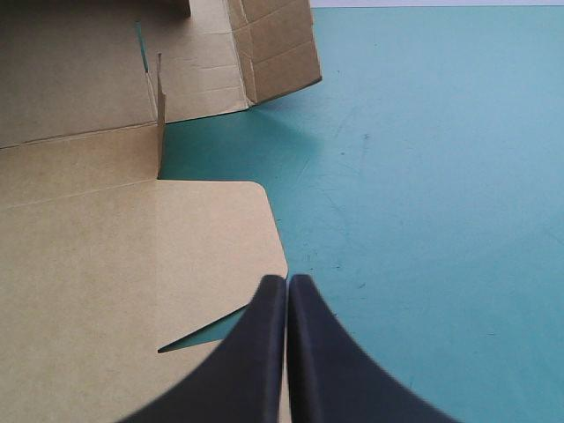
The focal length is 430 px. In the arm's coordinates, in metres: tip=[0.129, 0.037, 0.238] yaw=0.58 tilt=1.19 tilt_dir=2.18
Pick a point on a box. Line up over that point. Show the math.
Box: at (107, 264)
Where the gripper would land: below the picture
Offset right in the picture ≈ -0.146 m
Offset up in the picture ≈ 0.139 m
Picture right, in the arm's axes = (cos(yaw), sin(yaw)) = (cos(0.58), sin(0.58)) = (0.836, 0.548)
Picture up, in the arm's axes = (-sin(yaw), cos(yaw)) = (-0.548, 0.836)
Move = offset right × picture right + offset up × picture up = -0.146 × (0.836, 0.548) + 0.139 × (-0.548, 0.836) = (-0.198, 0.036) m
New position = tip + move = (0.129, 0.037) + (-0.198, 0.036) = (-0.069, 0.073) m
Distance to move = √((-0.198)² + 0.036²) = 0.201 m
Already lined up (within 0.02 m)? 0.201 ≥ 0.02, so no
